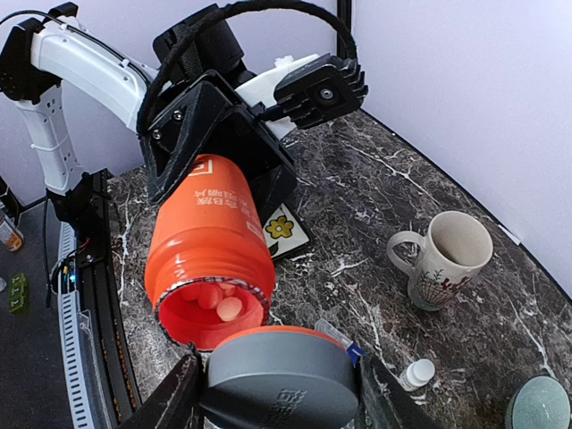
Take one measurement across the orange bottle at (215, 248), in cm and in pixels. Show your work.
Actual size ~ 4.9 cm
Endpoints: (146, 271), (262, 234)
Size in the image = sqrt((262 - 146)**2 + (271 - 234)**2) = 122 px
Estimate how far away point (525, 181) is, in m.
0.446
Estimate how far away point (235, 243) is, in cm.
10.9
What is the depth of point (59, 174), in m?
0.417
